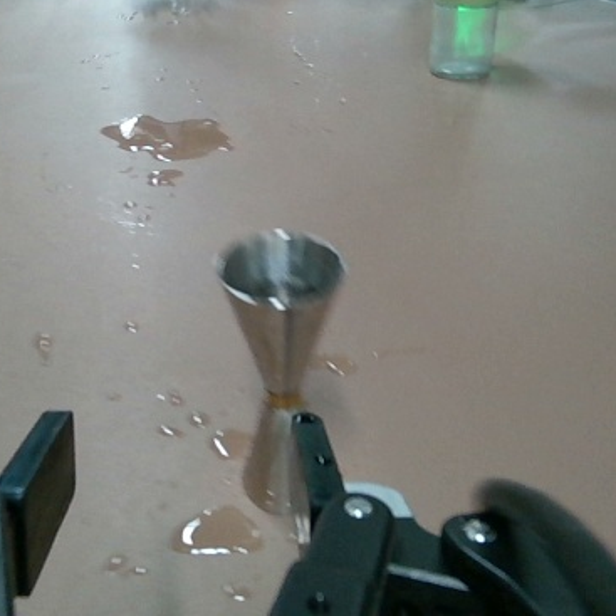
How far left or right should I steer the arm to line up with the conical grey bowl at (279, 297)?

Right 3.8 centimeters.

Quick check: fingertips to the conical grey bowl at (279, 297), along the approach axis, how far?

14.7 centimeters.

